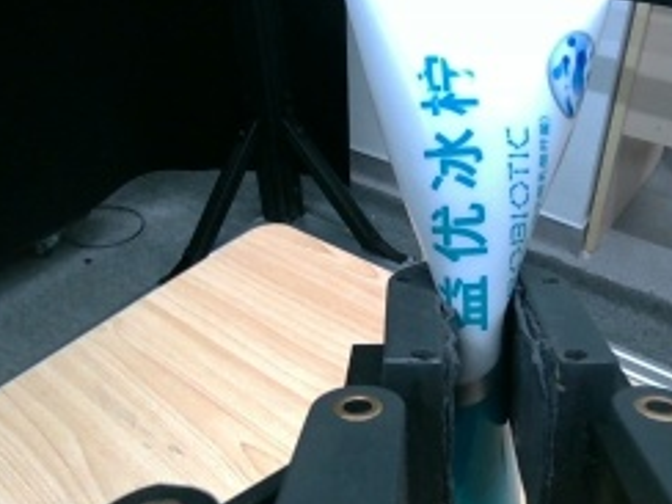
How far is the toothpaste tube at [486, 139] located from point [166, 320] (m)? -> Taking depth into account, the toothpaste tube at [486, 139] and point [166, 320] are 0.41 m apart.
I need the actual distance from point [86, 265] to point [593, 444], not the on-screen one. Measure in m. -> Measured in 3D, the distance from point [86, 265] to point [593, 444] is 1.60 m.
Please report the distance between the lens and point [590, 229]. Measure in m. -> From the viewpoint of this photo, point [590, 229] is 1.36 m away.
